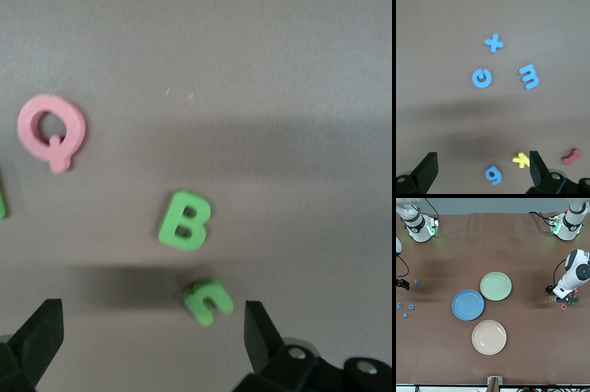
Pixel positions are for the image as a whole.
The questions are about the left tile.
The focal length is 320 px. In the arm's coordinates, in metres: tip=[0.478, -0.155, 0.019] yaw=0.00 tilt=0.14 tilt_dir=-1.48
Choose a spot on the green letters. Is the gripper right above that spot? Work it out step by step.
Green letters: pixel (185, 220)
Where the gripper would land: (155, 289)
Offset right in the image: about 0.018 m
Offset up in the image: about 0.047 m
Image right, in the arm's axes = (cos(yaw), sin(yaw)) = (cos(0.00), sin(0.00)) = (1.000, 0.000)
Image up, in the arm's axes = (-sin(yaw), cos(yaw)) = (0.000, 1.000)
Move = offset right * image right + offset up * image up = 0.018 * (1.000, 0.000) + 0.047 * (0.000, 1.000) = (0.018, 0.047) m
Goal = tip + move = (0.478, -0.155) + (0.018, 0.047) = (0.496, -0.108) m
Distance to move = sqrt(0.018^2 + 0.047^2) = 0.050 m
Lined up (within 0.02 m)? 0.050 >= 0.02, so no
